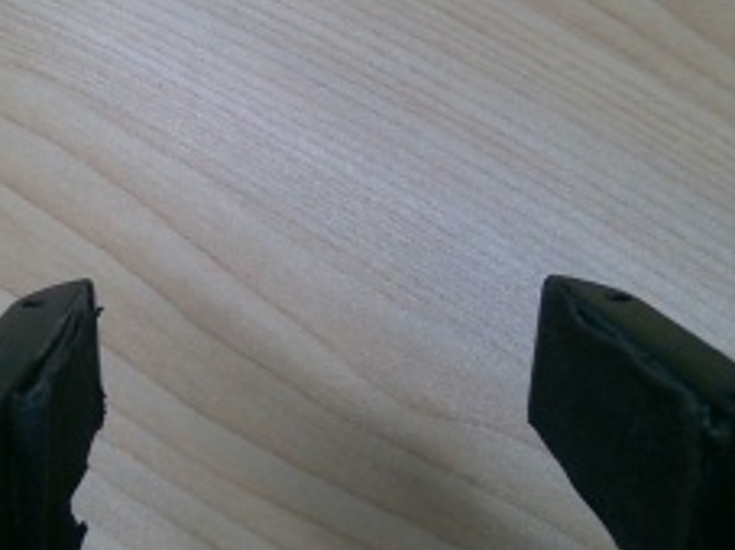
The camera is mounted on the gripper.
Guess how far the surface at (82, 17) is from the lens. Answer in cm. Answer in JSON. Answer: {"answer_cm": 15.7}
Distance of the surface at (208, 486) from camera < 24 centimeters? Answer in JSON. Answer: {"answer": true}
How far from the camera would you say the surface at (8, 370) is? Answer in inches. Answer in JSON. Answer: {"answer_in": 2.7}
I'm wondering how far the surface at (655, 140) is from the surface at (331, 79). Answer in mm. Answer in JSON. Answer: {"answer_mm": 69}
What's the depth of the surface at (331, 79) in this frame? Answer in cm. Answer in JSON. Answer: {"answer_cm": 15.7}
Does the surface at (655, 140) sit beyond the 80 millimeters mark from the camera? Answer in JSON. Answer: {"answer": true}
